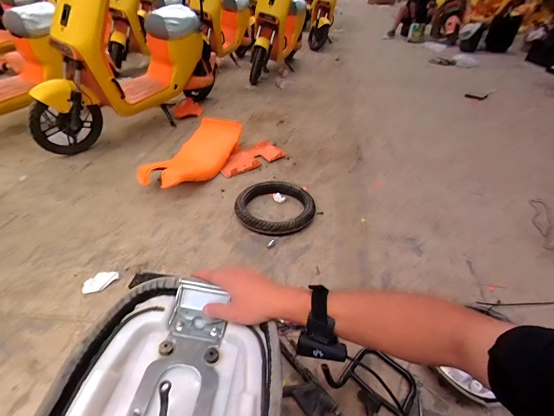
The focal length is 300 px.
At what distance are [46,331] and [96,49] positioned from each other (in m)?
1.362

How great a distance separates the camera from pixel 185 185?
158.1 centimetres

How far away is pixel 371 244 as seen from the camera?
51.22 inches

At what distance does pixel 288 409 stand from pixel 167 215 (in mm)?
939

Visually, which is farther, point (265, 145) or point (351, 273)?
point (265, 145)

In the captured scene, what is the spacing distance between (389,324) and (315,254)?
0.878m

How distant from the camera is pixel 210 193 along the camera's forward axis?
4.983ft

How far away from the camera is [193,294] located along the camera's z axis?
1.608 feet

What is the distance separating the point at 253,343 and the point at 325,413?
1.578 feet

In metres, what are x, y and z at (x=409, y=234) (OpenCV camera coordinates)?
(0.585, 0.116, 1.339)

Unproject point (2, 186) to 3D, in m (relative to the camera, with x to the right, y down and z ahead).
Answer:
(-1.391, -0.107, 1.540)

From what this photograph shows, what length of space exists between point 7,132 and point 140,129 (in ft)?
2.620

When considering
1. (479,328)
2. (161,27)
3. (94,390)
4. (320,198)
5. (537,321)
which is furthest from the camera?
(161,27)

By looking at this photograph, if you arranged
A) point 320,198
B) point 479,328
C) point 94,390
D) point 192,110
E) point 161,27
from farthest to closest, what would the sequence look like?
point 192,110
point 161,27
point 320,198
point 94,390
point 479,328

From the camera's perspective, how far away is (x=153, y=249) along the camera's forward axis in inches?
48.37

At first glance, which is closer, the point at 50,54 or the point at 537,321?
the point at 537,321

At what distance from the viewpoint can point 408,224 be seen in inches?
52.92

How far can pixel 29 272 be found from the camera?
1113 millimetres

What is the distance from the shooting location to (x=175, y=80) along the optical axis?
87.10 inches

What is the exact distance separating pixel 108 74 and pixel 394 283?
178.2 cm

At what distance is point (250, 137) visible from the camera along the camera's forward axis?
2.146 meters

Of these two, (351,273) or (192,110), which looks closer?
(351,273)

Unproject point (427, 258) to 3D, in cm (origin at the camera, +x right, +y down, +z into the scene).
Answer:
(60.3, 20.1, 122.1)
